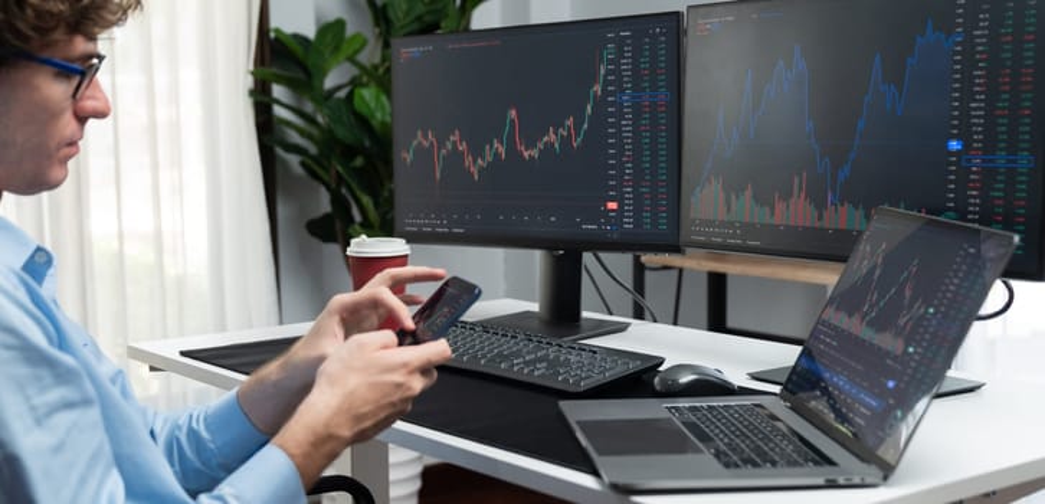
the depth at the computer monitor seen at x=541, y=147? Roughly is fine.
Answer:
Roughly 2.3 m.
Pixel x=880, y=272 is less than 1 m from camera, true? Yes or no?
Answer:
No.
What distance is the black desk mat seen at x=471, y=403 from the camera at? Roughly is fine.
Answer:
Roughly 1.8 m.
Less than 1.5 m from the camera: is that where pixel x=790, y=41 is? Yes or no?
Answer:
No.
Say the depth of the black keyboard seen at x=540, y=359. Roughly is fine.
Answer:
Roughly 2.0 m.
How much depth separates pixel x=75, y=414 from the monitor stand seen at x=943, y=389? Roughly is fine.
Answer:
Roughly 0.4 m.
